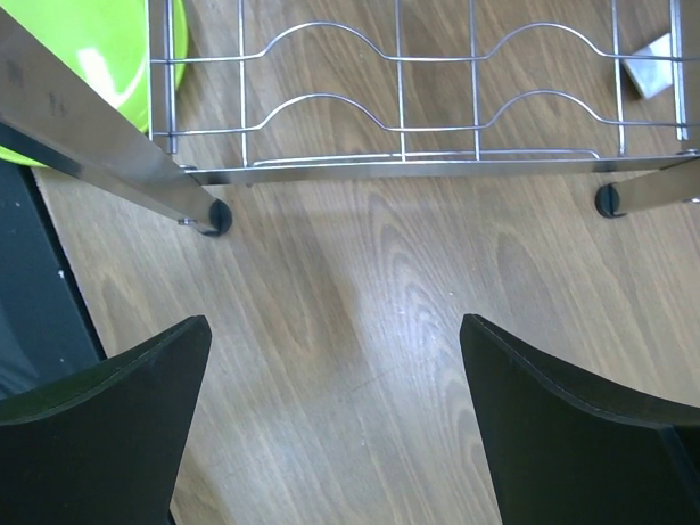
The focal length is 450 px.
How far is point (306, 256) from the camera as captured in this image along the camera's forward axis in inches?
11.02

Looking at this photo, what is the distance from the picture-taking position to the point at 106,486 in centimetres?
8.7

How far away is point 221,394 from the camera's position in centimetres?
27.3

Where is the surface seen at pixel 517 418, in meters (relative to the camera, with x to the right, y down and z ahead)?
(0.037, 0.035, 0.099)

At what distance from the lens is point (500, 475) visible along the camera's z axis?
11.1cm

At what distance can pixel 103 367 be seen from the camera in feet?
0.33

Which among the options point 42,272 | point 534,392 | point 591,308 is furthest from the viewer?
point 591,308

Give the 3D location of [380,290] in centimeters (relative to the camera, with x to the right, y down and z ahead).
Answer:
(1.9, 1.8, 28.3)

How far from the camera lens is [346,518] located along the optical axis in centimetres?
27.8

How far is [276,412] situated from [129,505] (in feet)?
0.61

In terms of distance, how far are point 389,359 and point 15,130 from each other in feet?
0.78

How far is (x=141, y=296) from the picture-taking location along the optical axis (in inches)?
10.66

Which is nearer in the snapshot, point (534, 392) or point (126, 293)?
point (534, 392)

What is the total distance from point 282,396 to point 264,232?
10.2cm

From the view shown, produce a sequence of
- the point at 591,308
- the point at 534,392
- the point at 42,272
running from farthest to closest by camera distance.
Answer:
the point at 591,308 → the point at 42,272 → the point at 534,392

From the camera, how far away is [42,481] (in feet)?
0.23

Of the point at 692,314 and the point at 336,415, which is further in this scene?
the point at 692,314

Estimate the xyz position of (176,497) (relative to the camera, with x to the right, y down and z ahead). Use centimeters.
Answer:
(-10.6, 14.4, 27.0)

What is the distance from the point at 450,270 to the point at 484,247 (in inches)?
1.07

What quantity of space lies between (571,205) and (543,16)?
0.13 metres

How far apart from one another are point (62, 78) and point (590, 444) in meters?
0.12

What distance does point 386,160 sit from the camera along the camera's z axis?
286 millimetres

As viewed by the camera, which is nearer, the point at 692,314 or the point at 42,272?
the point at 42,272
